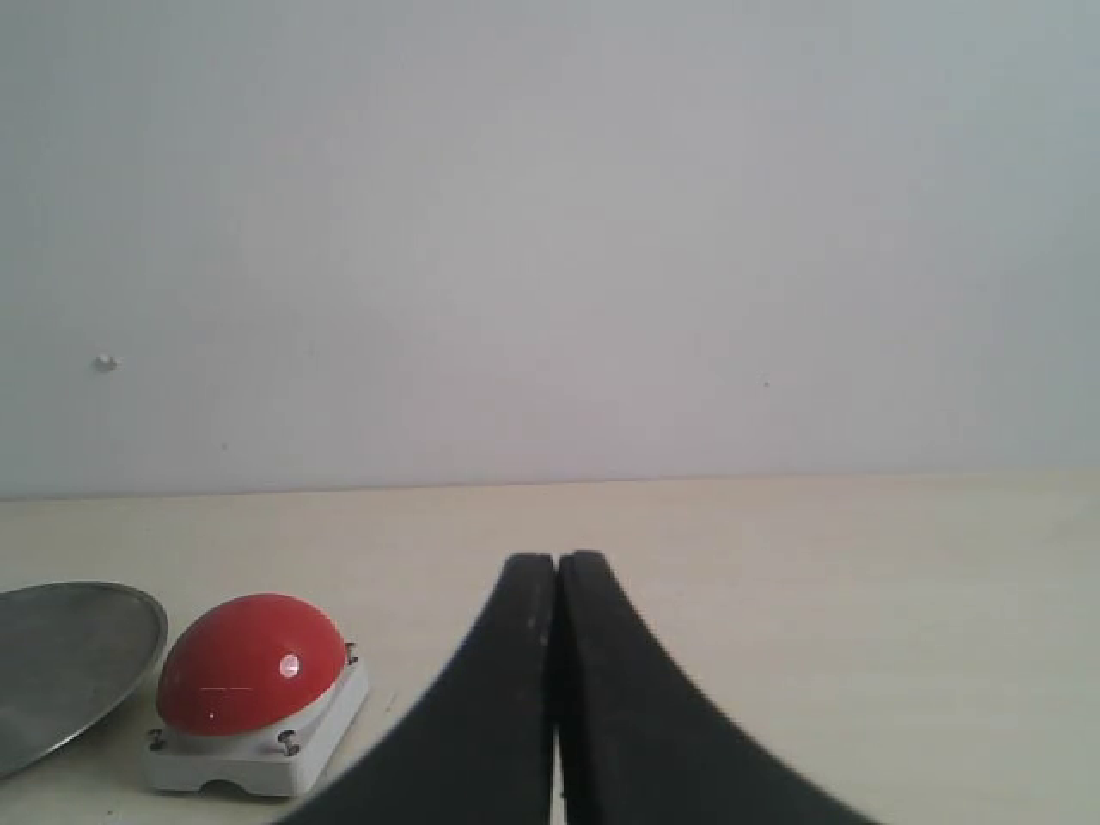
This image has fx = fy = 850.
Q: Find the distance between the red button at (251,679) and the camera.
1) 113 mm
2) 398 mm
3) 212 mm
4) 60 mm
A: 2
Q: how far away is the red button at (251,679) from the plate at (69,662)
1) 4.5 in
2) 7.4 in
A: 2
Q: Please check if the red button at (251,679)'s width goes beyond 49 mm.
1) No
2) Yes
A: 2
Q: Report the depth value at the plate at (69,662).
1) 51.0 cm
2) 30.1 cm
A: 1
